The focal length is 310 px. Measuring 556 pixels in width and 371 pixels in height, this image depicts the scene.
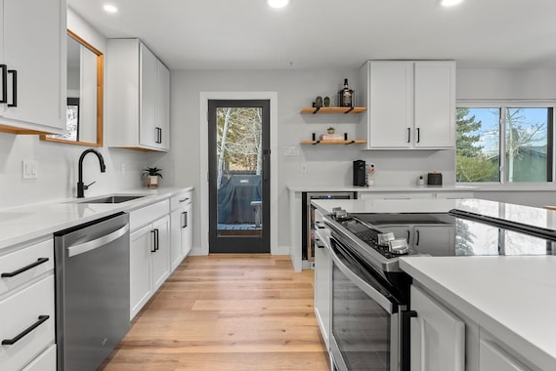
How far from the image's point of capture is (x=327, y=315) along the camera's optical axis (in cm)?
169

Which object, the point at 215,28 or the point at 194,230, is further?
the point at 194,230

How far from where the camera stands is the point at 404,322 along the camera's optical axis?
0.79m

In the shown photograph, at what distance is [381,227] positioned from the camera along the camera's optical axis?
1.22 metres

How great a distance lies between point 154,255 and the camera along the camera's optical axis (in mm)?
2505

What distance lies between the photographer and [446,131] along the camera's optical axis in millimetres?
3696

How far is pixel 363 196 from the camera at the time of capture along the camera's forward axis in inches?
137

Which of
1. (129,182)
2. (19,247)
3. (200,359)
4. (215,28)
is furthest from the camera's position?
(129,182)

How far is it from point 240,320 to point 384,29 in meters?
2.76

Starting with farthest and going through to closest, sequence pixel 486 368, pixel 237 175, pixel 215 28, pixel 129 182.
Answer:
pixel 237 175 → pixel 129 182 → pixel 215 28 → pixel 486 368

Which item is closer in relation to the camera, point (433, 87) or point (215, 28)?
point (215, 28)

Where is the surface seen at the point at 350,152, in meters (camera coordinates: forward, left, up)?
(4.03, -0.92, 0.42)

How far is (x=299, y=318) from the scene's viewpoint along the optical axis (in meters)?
2.37

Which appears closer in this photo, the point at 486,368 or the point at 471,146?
the point at 486,368

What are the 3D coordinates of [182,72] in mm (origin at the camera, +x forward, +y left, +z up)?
(3878, 1229, 1445)

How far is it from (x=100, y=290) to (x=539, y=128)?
5.24 meters

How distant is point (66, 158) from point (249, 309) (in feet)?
6.00

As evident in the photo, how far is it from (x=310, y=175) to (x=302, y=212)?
67 cm

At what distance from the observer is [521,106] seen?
4.15 m

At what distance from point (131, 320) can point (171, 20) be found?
237 centimetres

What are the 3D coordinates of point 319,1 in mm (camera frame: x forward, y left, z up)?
(2311, -305, 1386)

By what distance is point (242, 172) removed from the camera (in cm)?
398

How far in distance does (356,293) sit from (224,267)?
2.54 meters
